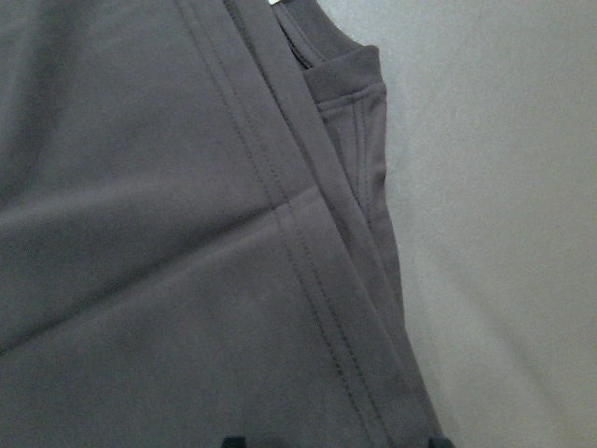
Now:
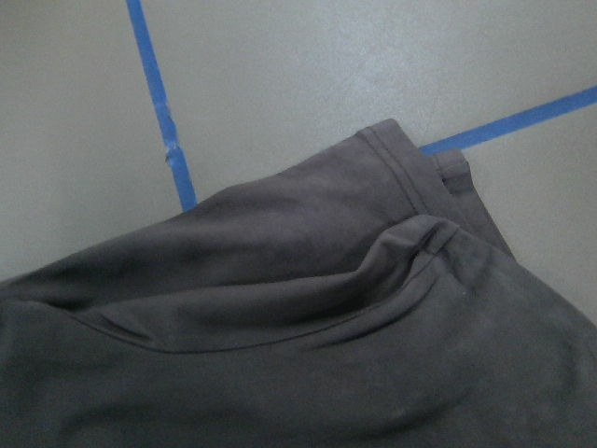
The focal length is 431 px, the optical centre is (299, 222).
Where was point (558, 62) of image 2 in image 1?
out of view
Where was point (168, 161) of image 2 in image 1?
out of view
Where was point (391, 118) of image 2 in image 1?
out of view
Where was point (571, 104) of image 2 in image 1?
out of view
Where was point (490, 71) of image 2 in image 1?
out of view
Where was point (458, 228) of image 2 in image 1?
out of view
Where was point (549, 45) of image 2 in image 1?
out of view
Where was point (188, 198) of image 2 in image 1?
out of view
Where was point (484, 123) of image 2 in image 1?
out of view
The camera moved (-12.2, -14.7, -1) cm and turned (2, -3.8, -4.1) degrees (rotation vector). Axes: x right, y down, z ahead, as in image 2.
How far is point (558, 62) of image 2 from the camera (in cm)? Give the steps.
In image 1: out of view, so can't triangulate
Estimated depth ≈ 26.0 cm
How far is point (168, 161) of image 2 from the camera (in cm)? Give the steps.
In image 1: out of view, so can't triangulate
Estimated depth ≈ 26.8 cm
